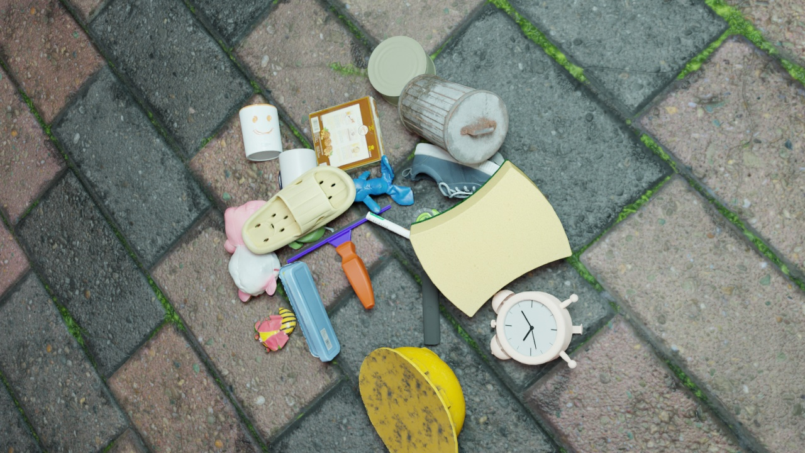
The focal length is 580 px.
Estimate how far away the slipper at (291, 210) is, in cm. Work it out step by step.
Edge pixels: (245, 245), (349, 176)
Real size across the view ≈ 24.8 cm
Size in pixels = √((349 − 245)² + (245 − 176)²) = 125 px
Distance = focal length × real size ÷ size in pixels = 580 × 24.8 ÷ 125 = 115.1 cm
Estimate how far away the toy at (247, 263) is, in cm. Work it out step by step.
Edge pixels: (247, 201), (268, 295)
Real size across the view ≈ 20.7 cm
Size in pixels = √((268 − 247)² + (295 − 201)²) = 96 px
Distance = focal length × real size ÷ size in pixels = 580 × 20.7 ÷ 96 = 125.1 cm
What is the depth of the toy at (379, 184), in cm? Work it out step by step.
Edge pixels: (380, 159), (413, 203)
Real size across the view ≈ 11.3 cm
Size in pixels = √((413 − 380)² + (203 − 159)²) = 55 px
Distance = focal length × real size ÷ size in pixels = 580 × 11.3 ÷ 55 = 119.2 cm
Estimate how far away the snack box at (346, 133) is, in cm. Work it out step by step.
Edge pixels: (313, 142), (380, 129)
Real size across the view ≈ 14.6 cm
Size in pixels = √((380 − 313)² + (142 − 129)²) = 68 px
Distance = focal length × real size ÷ size in pixels = 580 × 14.6 ÷ 68 = 124.5 cm
